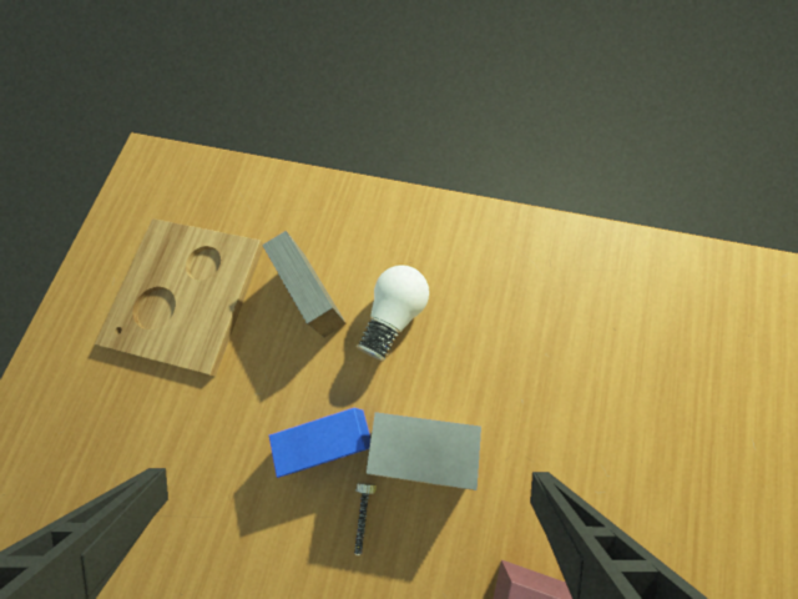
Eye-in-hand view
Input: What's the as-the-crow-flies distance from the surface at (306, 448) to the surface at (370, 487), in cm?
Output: 5.5 centimetres
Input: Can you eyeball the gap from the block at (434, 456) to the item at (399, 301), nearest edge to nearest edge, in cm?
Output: 3.9 centimetres
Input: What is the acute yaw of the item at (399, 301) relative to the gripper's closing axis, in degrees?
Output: 64 degrees
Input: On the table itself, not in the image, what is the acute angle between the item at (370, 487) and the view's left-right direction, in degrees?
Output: 84 degrees
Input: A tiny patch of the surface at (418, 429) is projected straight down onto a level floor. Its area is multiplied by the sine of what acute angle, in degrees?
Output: 90 degrees
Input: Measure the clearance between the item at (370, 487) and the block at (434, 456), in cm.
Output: 1.1 centimetres
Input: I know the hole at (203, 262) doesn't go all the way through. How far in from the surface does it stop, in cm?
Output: 0.7 centimetres
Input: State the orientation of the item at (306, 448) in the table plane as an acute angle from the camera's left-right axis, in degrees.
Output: 17 degrees
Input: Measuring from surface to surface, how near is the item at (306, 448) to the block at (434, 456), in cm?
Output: 0.5 centimetres
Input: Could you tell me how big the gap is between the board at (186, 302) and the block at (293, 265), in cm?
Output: 2.6 centimetres
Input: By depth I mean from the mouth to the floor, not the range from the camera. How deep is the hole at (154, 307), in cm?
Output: 0.7 centimetres
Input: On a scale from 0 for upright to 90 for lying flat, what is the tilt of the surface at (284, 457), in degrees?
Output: 90 degrees
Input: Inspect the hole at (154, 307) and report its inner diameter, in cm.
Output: 3.9 centimetres
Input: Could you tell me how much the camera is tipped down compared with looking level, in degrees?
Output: 72 degrees
